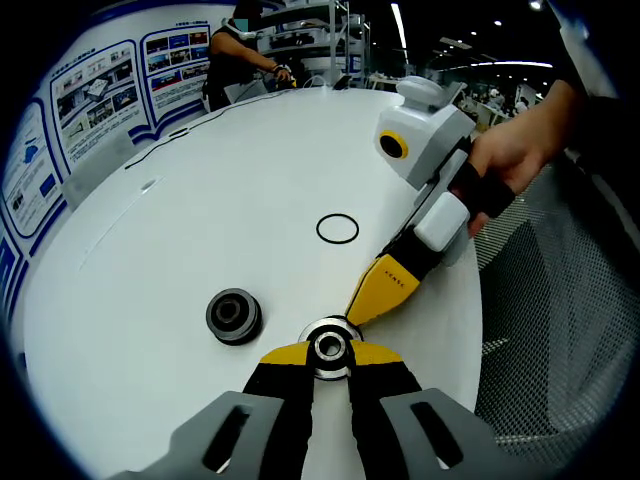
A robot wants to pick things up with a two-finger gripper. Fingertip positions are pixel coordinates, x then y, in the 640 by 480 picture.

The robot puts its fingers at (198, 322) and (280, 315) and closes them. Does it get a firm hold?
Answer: Yes

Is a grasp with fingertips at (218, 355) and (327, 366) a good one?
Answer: No

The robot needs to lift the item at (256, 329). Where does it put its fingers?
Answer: [[208, 347], [264, 291]]

